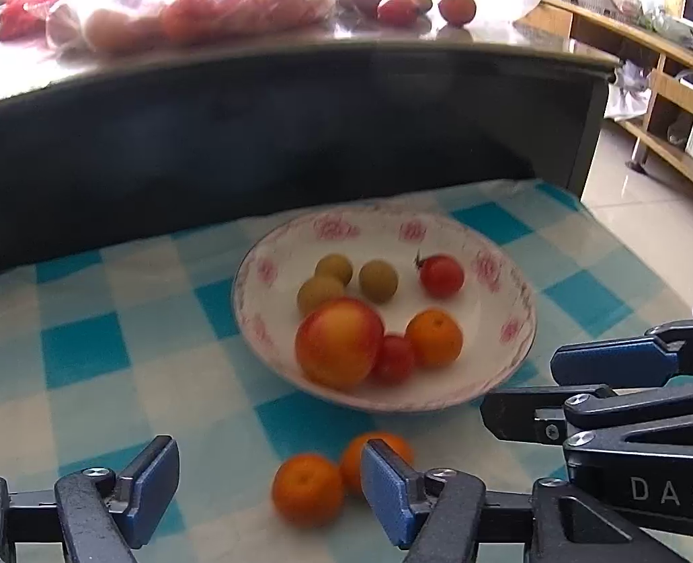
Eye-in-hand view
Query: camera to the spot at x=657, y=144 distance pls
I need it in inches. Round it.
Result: I'd say 44 in.
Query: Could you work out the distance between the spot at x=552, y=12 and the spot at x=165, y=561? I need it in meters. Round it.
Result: Estimated: 1.78 m.
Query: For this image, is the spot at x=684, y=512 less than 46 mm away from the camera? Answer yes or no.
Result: no
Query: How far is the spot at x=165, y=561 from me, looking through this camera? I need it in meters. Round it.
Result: Maybe 0.19 m.
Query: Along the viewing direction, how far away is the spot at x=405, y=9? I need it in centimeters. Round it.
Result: Its depth is about 37 cm.
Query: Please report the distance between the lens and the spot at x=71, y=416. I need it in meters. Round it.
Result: I'd estimate 0.24 m.
